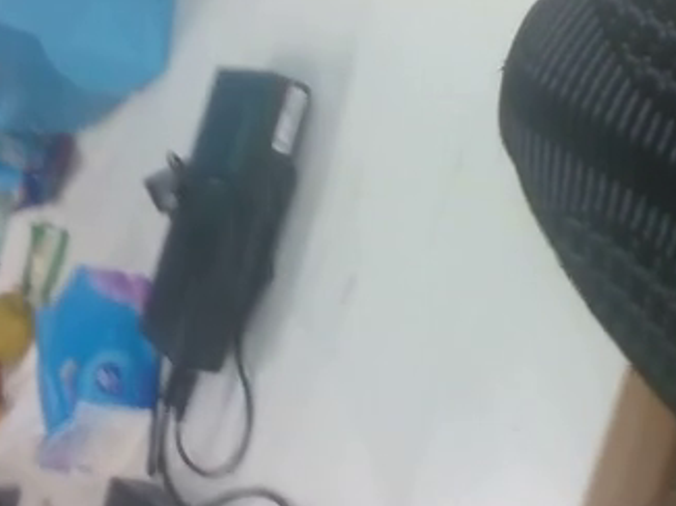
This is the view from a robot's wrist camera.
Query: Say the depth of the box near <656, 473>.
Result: 0.332 meters.
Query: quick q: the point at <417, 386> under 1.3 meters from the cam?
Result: Yes.
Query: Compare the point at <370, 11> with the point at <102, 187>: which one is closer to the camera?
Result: The point at <370, 11>.
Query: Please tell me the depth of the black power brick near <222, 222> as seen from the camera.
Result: 0.790 meters.
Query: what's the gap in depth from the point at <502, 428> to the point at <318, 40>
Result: 0.276 meters.
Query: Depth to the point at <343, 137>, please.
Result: 0.784 meters.
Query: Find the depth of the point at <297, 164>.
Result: 0.831 meters.
